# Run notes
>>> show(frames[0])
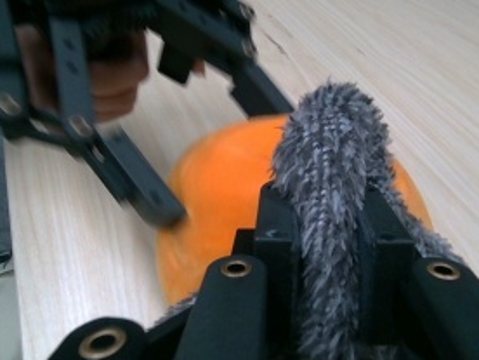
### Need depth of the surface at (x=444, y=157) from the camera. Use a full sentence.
From the lens, the surface at (x=444, y=157) is about 29 centimeters away.

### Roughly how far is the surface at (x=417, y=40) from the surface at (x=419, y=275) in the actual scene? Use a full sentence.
distance from the surface at (x=417, y=40) to the surface at (x=419, y=275) is roughly 43 centimeters

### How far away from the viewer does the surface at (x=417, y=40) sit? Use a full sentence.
The surface at (x=417, y=40) has a depth from the camera of 42 centimeters.

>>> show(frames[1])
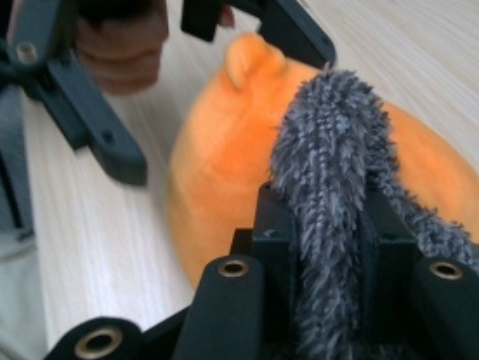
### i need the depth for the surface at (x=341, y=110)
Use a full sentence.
The range from the camera to the surface at (x=341, y=110) is 10 centimeters.

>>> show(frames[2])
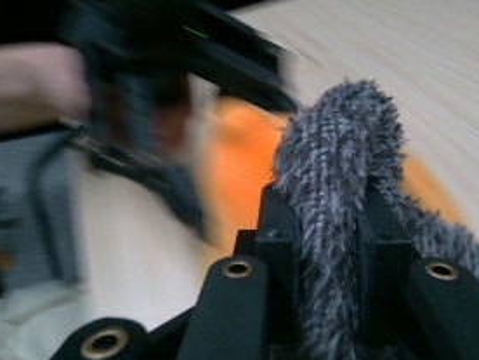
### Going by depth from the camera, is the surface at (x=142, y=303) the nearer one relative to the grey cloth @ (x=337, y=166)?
No.

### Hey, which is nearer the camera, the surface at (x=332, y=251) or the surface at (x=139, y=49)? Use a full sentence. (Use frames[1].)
Between the surface at (x=332, y=251) and the surface at (x=139, y=49), the one closer to the camera is the surface at (x=332, y=251).

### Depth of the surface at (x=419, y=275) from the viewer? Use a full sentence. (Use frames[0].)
The surface at (x=419, y=275) is at a depth of 6 centimeters.

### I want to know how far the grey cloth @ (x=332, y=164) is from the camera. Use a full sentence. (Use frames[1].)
The grey cloth @ (x=332, y=164) appears at a camera distance of 9 centimeters.

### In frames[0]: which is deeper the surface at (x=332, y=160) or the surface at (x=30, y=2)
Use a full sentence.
Seen from the camera, of the surface at (x=332, y=160) and the surface at (x=30, y=2) the further one is the surface at (x=30, y=2).

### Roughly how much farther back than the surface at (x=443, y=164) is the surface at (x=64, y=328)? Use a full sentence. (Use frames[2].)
The offset in depth of the surface at (x=64, y=328) relative to the surface at (x=443, y=164) is 7 centimeters.

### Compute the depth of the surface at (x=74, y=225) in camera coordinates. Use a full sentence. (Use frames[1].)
The surface at (x=74, y=225) sits 23 centimeters from the camera.

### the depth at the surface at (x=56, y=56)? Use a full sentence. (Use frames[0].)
Looking through the camera, the surface at (x=56, y=56) is about 15 centimeters away.

